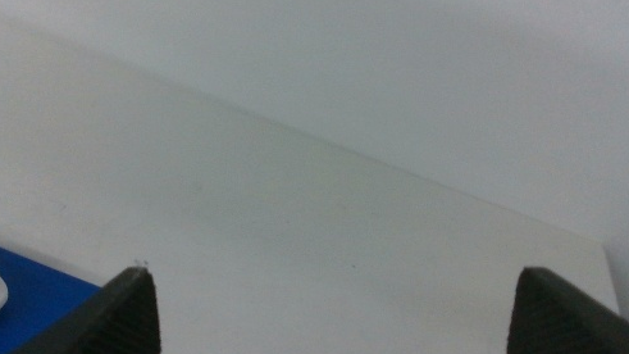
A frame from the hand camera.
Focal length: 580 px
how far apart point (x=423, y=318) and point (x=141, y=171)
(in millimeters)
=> 268 millimeters.
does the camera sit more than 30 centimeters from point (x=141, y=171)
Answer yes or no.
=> Yes.
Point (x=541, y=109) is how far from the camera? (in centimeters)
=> 55.8 centimeters.
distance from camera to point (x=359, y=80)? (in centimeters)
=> 57.9 centimeters.
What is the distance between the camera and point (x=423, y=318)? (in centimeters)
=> 46.1 centimeters.
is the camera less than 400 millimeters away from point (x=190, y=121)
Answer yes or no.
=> No.
